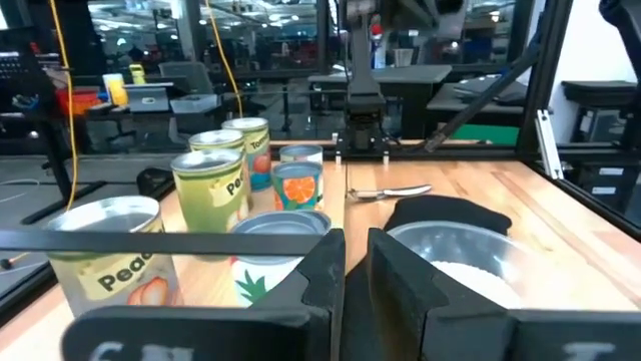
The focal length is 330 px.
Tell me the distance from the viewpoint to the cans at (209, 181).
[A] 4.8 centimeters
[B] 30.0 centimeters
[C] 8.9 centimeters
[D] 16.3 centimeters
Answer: B
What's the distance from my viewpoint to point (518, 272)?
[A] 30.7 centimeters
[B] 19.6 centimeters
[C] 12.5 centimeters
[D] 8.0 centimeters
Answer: A
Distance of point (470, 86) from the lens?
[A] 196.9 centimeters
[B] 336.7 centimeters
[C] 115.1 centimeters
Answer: C
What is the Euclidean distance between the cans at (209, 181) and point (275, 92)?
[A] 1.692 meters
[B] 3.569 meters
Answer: B
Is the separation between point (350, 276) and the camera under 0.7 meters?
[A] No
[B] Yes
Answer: B
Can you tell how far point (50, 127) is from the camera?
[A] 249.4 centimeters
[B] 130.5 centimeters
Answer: A
